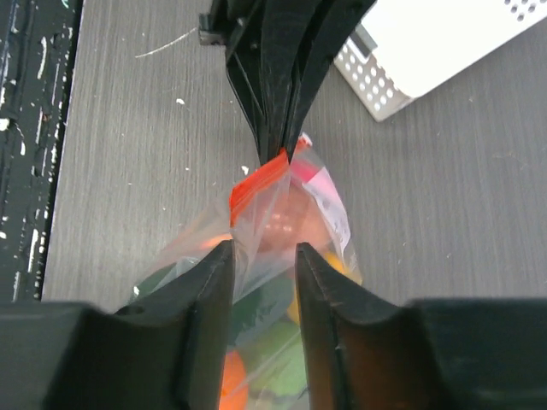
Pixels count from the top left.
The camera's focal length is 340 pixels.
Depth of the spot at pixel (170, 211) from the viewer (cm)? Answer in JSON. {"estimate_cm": 35.3}
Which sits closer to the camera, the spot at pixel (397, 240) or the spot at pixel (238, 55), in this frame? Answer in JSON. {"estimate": "spot at pixel (238, 55)"}
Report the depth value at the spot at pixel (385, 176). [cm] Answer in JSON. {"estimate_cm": 40.1}
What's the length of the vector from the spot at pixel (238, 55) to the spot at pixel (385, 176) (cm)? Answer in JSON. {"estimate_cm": 25.9}
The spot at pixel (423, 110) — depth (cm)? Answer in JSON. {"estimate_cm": 42.7}
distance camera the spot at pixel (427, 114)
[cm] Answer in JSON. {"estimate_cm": 42.7}
